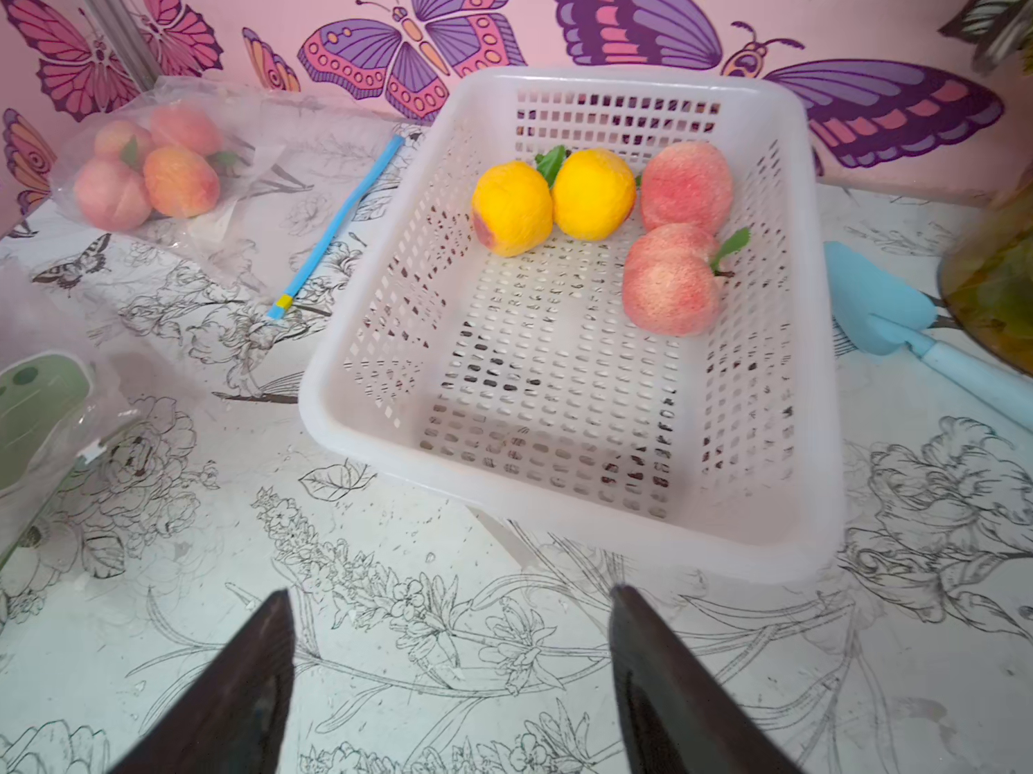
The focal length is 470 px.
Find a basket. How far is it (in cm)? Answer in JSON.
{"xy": [754, 517], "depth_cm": 23.0}
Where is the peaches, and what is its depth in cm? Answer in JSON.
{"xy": [671, 282], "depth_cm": 31.7}
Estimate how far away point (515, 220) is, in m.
0.379
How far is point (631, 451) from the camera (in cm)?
32.5
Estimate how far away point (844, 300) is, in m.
0.361
